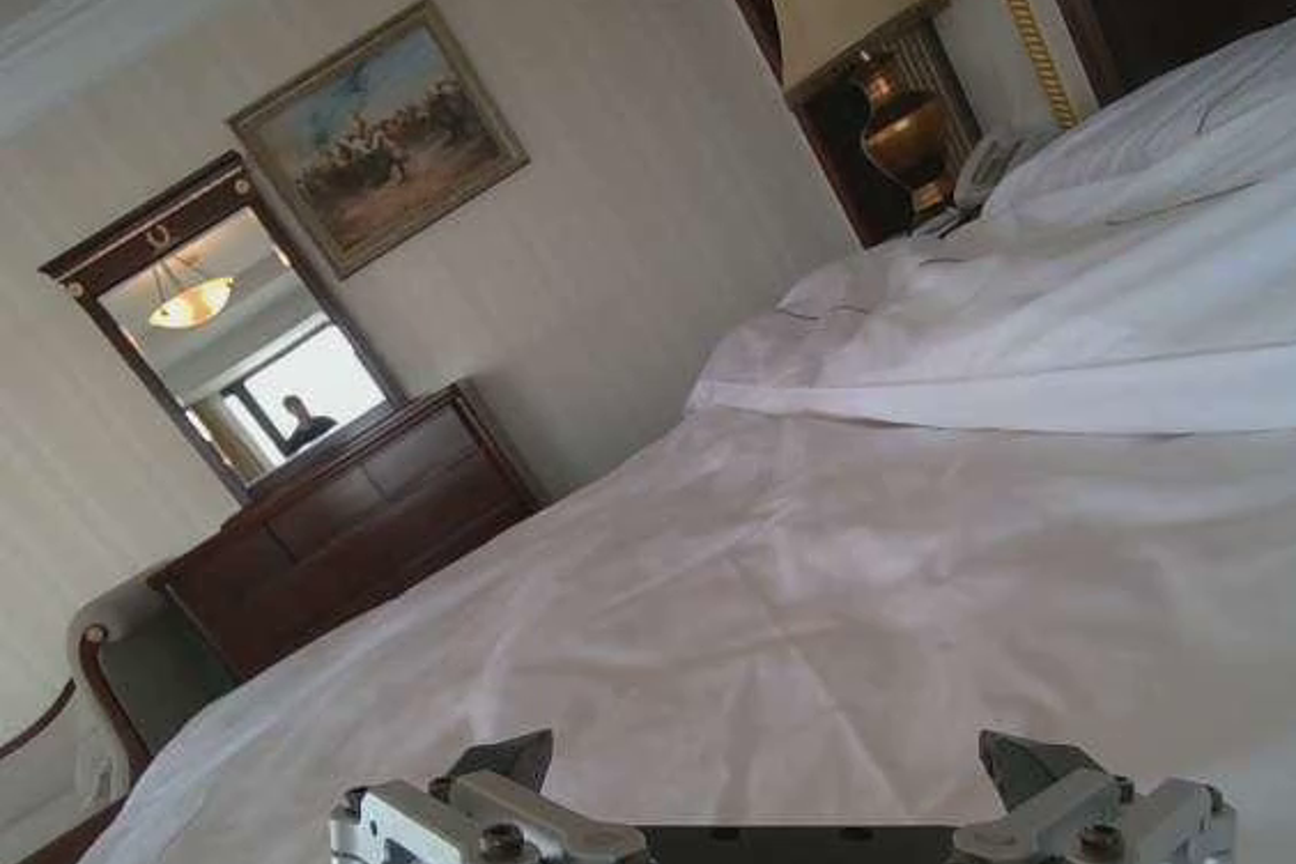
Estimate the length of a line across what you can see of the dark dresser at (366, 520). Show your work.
Real size ≈ 113.8 cm
Opposite edges: (195, 625), (495, 442)
Apparent size = √((495 − 195)² + (625 − 442)²) = 351 px
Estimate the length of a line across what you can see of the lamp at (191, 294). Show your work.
Real size ≈ 21.1 cm
Opposite edges: (189, 327), (194, 266)
Apparent size = √((194 − 189)² + (327 − 266)²) = 61 px
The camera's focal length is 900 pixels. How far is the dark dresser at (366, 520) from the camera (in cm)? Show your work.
Distance = focal length × real size ÷ apparent size = 900 × 113.8 ÷ 351 = 291.8 cm
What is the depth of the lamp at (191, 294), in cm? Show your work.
Distance = focal length × real size ÷ apparent size = 900 × 21.1 ÷ 61 = 311.3 cm
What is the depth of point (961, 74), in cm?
224.2
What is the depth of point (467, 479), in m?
2.971
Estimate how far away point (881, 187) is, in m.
3.338
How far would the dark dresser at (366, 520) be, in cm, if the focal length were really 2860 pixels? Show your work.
Distance = focal length × real size ÷ apparent size = 2860 × 113.8 ÷ 351 = 927.3 cm
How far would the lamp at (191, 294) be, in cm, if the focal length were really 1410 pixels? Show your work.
Distance = focal length × real size ÷ apparent size = 1410 × 21.1 ÷ 61 = 487.7 cm
